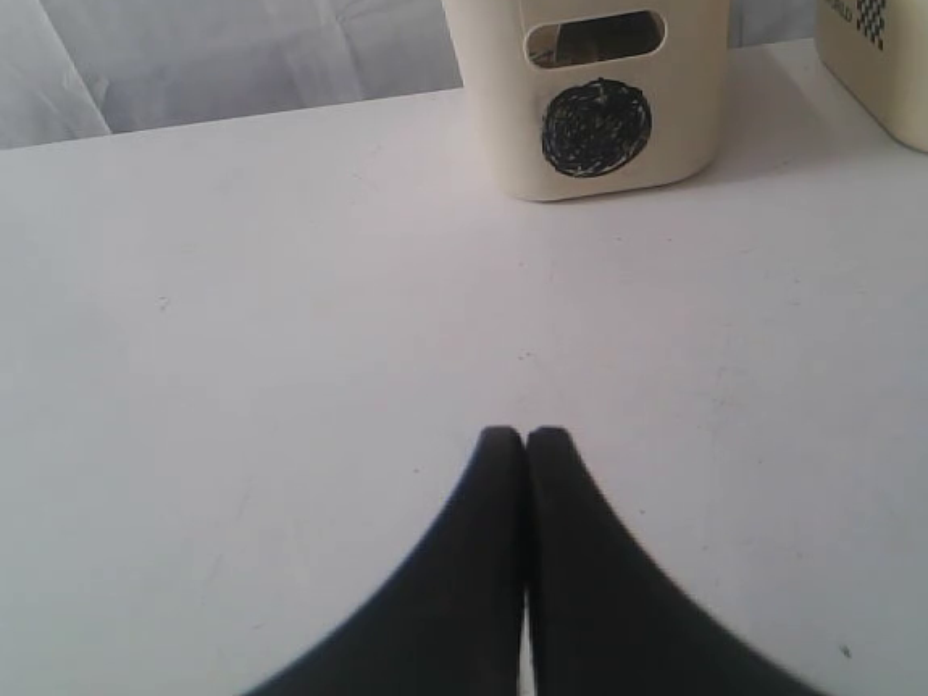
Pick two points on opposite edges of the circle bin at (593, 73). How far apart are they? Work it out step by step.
Actual span ≈ 15.9 cm
Opposite edges: (459, 60), (727, 60)
Span in pixels = 727 − 459 = 268 px
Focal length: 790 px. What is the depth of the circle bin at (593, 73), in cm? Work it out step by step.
Distance = focal length × actual span / span in pixels = 790 × 15.9 / 268 = 46.9 cm
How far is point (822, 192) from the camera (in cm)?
48.1
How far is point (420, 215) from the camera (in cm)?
53.0
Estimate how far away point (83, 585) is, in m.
0.315
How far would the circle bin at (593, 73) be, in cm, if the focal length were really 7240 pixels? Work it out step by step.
Distance = focal length × actual span / span in pixels = 7240 × 15.9 / 268 = 429.5 cm
